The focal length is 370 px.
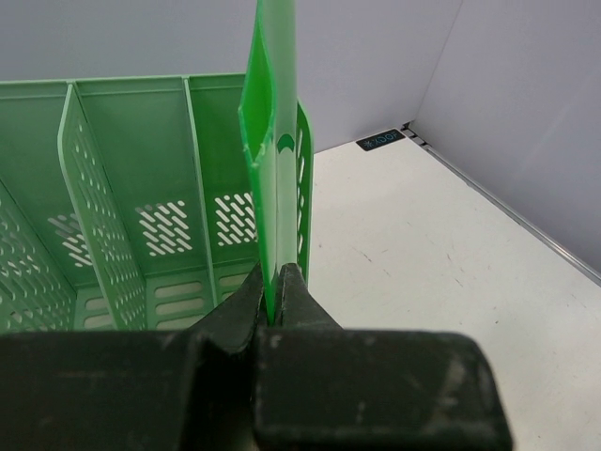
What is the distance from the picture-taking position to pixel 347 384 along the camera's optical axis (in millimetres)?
32

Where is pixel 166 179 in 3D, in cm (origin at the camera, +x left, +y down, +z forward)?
(11.5, -4.5, 33.5)

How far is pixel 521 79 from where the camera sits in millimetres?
594

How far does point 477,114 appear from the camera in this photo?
677 mm

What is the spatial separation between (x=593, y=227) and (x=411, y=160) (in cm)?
30.7

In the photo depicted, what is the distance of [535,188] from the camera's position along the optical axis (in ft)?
2.089

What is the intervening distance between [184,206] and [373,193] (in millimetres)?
358

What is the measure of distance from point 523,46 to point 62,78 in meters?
0.647

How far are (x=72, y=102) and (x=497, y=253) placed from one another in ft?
1.889

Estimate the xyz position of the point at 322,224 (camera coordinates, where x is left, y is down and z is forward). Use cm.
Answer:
(-4.5, -0.8, 56.6)

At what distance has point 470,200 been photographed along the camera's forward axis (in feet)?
2.091

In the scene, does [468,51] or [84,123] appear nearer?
[84,123]

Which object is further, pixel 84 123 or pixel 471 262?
pixel 471 262

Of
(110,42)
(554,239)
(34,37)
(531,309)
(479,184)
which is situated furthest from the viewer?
(479,184)

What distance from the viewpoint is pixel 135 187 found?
33.4 centimetres

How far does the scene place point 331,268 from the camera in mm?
514

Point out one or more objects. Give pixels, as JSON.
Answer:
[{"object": "folder", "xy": [271, 141]}]

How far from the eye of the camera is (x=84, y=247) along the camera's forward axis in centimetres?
38.5
